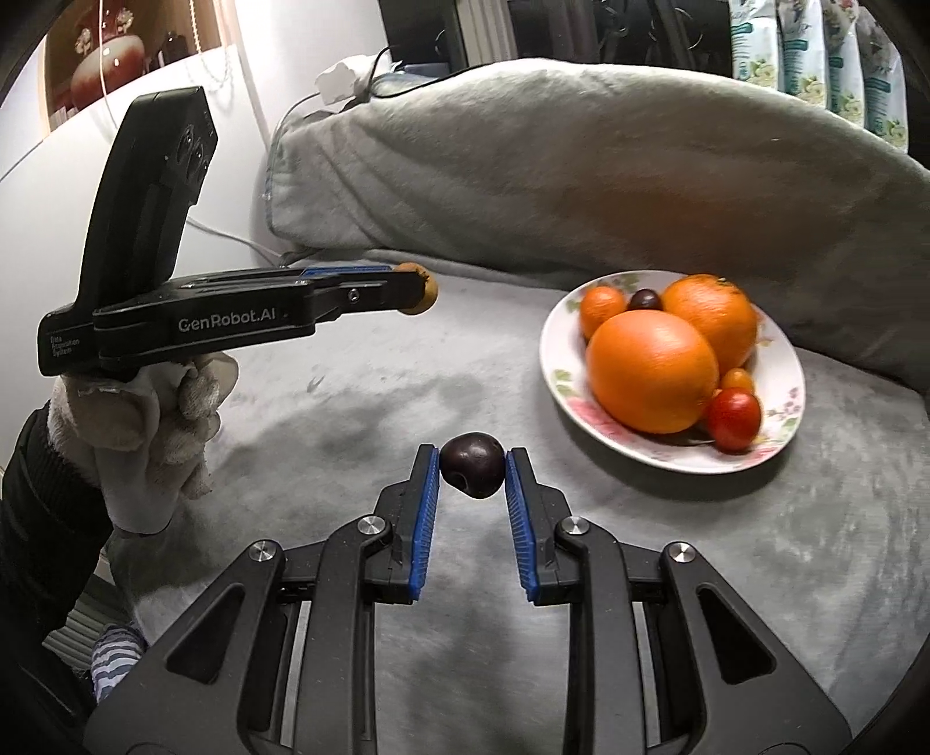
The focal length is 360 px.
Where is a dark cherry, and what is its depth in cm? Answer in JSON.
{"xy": [472, 457], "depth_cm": 12.0}
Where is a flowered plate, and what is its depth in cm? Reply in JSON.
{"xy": [708, 460], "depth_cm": 13.9}
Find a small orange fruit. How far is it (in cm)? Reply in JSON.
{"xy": [602, 302], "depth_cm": 20.5}
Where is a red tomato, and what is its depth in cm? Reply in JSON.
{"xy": [734, 412], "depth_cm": 13.3}
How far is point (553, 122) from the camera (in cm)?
20.3
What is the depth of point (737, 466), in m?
0.127
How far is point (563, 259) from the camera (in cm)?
28.7
